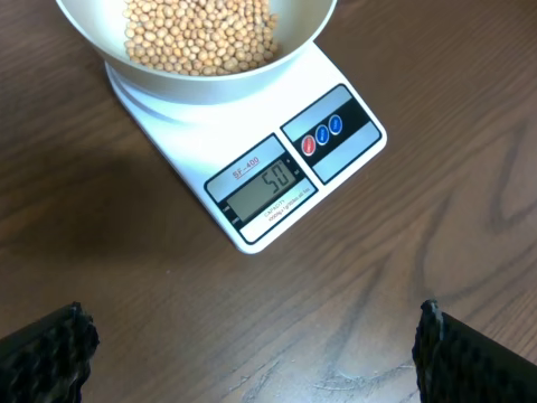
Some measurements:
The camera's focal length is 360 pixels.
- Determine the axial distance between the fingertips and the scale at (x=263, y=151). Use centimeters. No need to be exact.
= 19
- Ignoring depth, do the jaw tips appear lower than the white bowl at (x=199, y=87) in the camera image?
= yes
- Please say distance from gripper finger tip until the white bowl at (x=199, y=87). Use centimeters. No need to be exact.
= 14
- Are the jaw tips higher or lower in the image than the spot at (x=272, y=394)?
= higher
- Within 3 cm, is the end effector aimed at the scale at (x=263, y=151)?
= yes
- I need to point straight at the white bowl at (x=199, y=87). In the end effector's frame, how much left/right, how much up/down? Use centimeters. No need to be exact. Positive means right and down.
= -3, -4
